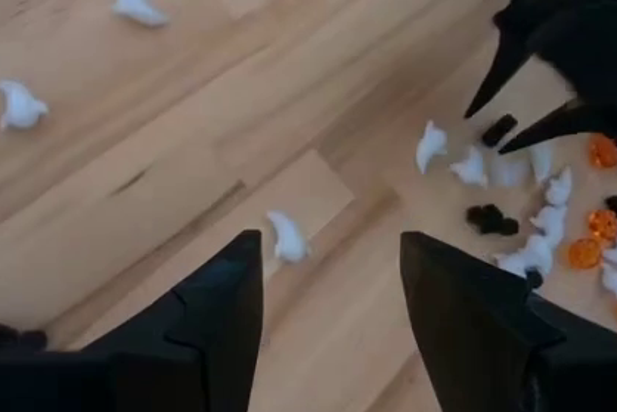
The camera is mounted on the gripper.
1. A hand reaching in from which edge of the photo is less likely to knock the white ghost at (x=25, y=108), left or right?
right
2. If this photo were flipped top-to-bottom, on which side would the white ghost appear, left or right?
left
